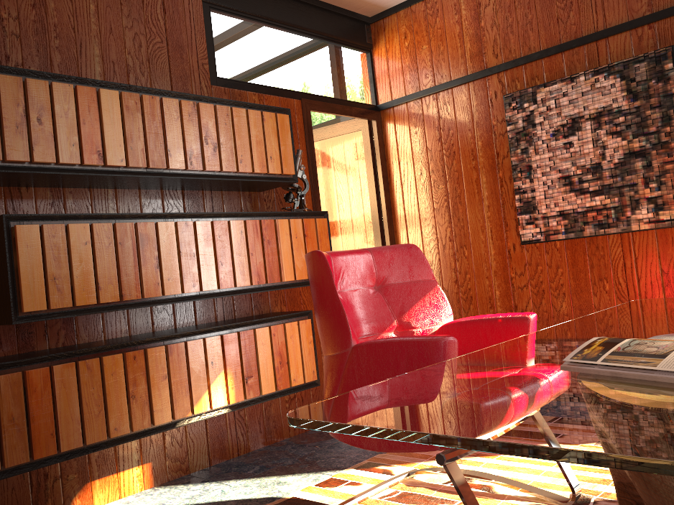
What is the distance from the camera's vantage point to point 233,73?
3.48m

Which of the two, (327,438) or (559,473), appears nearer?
(559,473)

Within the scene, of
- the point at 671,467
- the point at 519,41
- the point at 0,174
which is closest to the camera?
the point at 671,467

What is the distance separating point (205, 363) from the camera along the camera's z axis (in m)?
2.77

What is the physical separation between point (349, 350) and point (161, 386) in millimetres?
974

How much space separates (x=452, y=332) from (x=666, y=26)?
6.52ft

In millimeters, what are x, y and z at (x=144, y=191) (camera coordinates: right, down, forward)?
(-903, -287, 2997)

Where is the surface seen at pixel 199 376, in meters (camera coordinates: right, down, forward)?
(-0.59, 0.53, 2.74)

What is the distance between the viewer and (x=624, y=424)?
0.83m

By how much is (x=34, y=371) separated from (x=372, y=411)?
1.64m

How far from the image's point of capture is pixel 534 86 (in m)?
3.54

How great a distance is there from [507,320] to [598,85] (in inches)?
67.0

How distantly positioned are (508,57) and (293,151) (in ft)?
4.65

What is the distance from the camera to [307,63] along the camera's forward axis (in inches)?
154

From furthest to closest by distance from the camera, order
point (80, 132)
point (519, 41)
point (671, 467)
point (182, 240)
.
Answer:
point (519, 41)
point (182, 240)
point (80, 132)
point (671, 467)

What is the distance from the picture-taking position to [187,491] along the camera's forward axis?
2764 millimetres

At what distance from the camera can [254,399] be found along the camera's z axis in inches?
117

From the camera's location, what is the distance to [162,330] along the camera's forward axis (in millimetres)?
2964

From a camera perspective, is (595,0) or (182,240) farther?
(595,0)

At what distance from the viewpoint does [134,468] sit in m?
2.82

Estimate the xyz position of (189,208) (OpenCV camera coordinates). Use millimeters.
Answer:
(-733, -218, 3165)

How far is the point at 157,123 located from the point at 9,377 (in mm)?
1162
